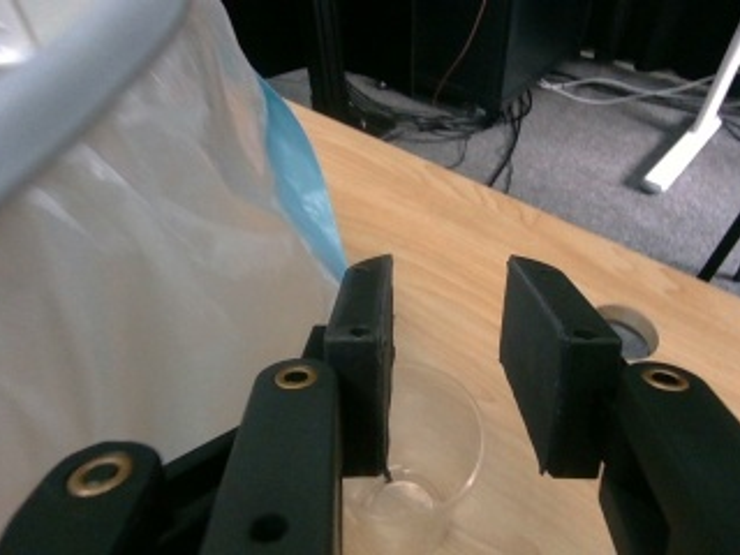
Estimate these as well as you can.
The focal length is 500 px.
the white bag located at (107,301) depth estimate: 9.7 cm
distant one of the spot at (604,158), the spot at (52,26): the spot at (604,158)
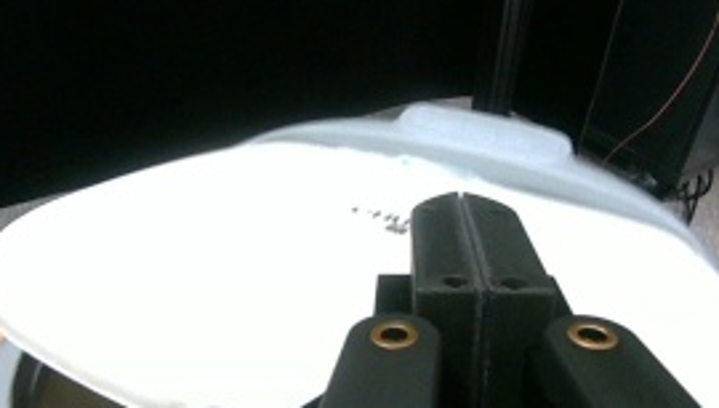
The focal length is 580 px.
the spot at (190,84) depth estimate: 136.4 cm
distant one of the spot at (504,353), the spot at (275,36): the spot at (275,36)
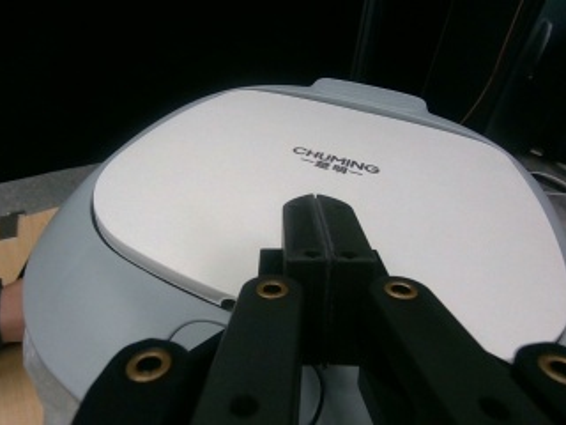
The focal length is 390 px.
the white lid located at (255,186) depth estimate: 15.1 cm
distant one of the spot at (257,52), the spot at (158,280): the spot at (257,52)
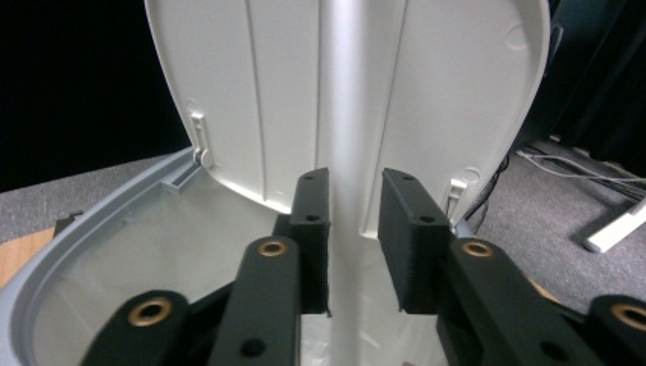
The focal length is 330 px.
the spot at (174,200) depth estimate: 20.4 cm
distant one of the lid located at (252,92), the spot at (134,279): the spot at (134,279)
